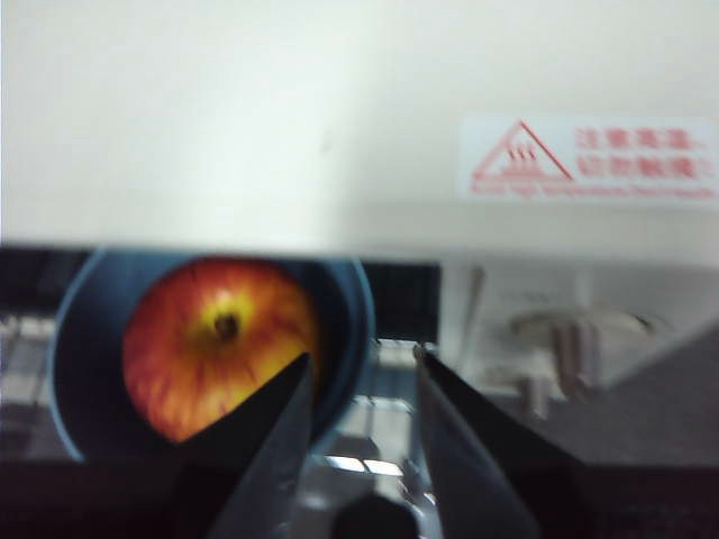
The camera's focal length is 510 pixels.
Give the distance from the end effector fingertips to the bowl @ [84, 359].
5 inches
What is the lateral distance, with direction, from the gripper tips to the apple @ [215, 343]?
Left: 2 inches
